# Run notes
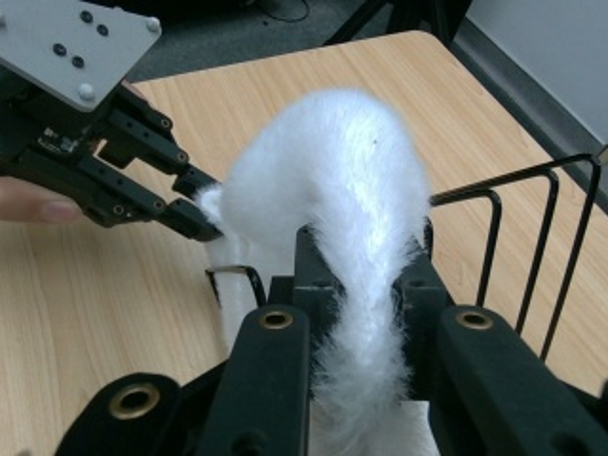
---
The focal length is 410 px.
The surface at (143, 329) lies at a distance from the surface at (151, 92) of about 9.7 in.
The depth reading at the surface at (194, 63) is 53.0 in.
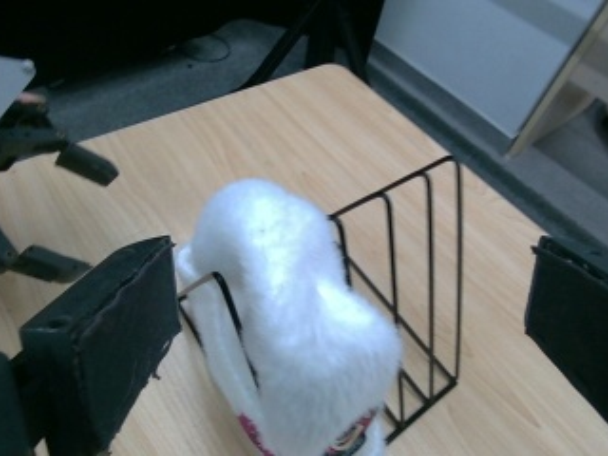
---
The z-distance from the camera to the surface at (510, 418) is 12.8 in.
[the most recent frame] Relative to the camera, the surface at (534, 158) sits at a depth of 56.8 in.
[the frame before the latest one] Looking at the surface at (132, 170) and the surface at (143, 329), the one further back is the surface at (132, 170).
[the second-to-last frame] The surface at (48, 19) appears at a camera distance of 6.3 in.
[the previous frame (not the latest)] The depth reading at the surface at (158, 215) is 9.2 in.
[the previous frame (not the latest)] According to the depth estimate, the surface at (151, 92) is 16.4 in from the camera.
